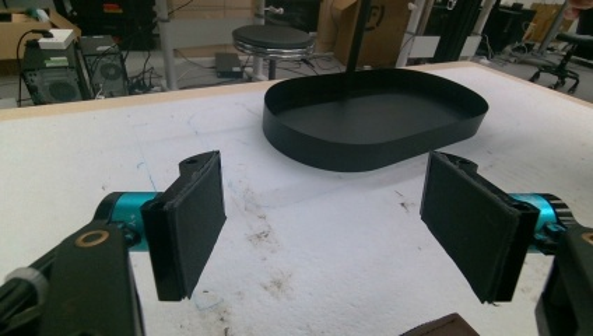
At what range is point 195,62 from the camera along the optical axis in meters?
2.313

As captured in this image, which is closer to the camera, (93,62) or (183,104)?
(183,104)

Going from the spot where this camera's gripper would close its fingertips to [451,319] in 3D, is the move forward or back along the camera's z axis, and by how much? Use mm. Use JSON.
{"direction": "forward", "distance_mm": 31}

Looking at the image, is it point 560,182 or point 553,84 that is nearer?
point 560,182

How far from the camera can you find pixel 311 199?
24.1 centimetres

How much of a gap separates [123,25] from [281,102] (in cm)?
242.3

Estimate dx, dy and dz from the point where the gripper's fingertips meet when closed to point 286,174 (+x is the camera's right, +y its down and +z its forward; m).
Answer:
(-0.019, -0.002, 0.151)

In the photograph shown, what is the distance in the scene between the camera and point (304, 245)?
0.204 meters

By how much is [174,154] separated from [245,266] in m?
0.135

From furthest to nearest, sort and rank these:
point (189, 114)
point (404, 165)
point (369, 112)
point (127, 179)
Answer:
point (369, 112)
point (189, 114)
point (404, 165)
point (127, 179)

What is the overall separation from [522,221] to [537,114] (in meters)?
0.502

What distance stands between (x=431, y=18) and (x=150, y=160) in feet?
7.628

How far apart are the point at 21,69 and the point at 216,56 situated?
1.379 meters

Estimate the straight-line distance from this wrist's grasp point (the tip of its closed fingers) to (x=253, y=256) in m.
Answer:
0.099

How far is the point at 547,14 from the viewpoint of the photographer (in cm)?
331.8

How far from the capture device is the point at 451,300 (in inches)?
7.14

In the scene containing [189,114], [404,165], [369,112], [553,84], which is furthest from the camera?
[553,84]

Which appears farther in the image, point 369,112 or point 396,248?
point 369,112

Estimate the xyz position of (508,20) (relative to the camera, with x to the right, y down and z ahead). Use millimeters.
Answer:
(2270, -1583, 3227)

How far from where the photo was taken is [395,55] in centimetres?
251.8

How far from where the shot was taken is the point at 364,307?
0.172 meters

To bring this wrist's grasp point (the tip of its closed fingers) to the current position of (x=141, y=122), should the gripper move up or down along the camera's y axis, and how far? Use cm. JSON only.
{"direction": "up", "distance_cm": 5.4}

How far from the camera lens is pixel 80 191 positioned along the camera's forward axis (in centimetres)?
22.2

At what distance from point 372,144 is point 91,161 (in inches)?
9.29

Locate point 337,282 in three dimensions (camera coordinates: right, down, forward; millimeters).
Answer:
(25, 69, 184)

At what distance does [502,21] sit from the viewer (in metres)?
3.245

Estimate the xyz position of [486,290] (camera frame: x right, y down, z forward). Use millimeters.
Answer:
(47, 31, 75)
